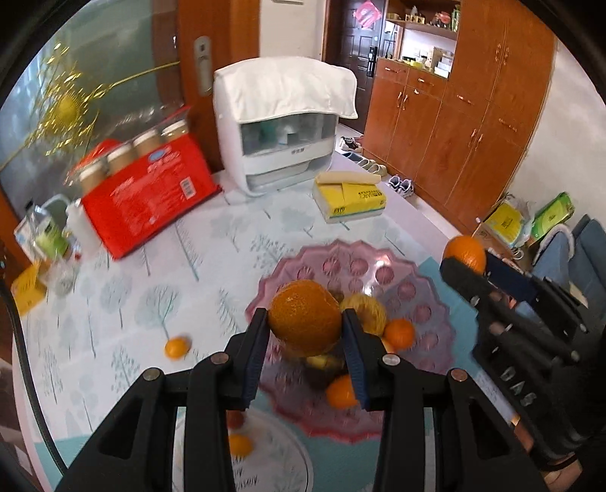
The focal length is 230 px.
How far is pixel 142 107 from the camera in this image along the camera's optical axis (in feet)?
1.24

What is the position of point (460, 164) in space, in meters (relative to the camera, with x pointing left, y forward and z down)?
(-1.160, 1.314, -0.671)

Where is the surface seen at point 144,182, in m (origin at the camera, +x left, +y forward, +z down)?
(0.300, 0.357, -0.141)

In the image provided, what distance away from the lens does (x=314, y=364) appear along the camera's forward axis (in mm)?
211

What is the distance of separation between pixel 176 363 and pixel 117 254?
26.0 cm

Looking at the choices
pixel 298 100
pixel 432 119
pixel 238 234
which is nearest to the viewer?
pixel 298 100

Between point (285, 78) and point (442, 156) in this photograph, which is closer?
point (285, 78)

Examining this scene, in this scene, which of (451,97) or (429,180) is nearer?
(451,97)

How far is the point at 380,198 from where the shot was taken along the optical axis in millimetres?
455

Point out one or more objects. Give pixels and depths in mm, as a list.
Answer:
- package [152,201]: 380 mm
- tablecloth [125,303]: 326 mm
- bowl [424,314]: 297 mm
- tissue pack [350,199]: 440 mm

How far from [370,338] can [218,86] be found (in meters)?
0.45

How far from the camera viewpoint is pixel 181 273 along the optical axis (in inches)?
14.79

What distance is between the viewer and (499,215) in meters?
1.12

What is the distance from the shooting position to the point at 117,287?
13.52 inches

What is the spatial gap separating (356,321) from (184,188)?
45.2 centimetres

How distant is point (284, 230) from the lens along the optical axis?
44.9 cm

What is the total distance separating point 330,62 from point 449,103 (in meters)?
1.94

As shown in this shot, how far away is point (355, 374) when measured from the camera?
0.08 m
